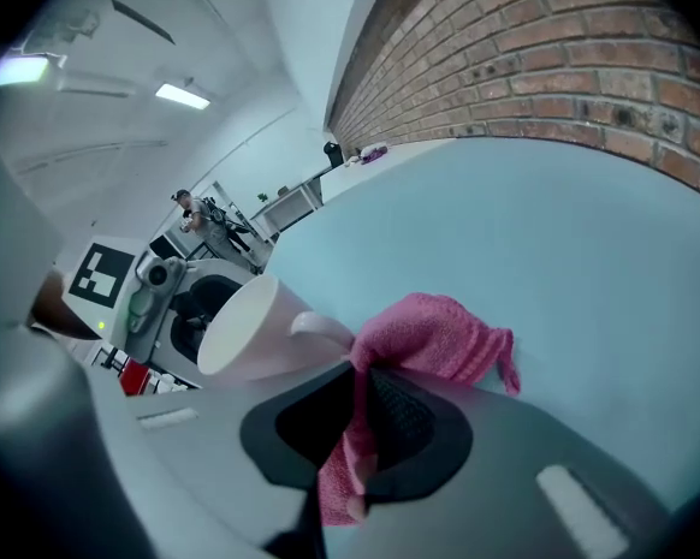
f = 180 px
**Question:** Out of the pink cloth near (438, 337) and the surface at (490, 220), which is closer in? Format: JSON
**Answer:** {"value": "pink cloth near (438, 337)"}

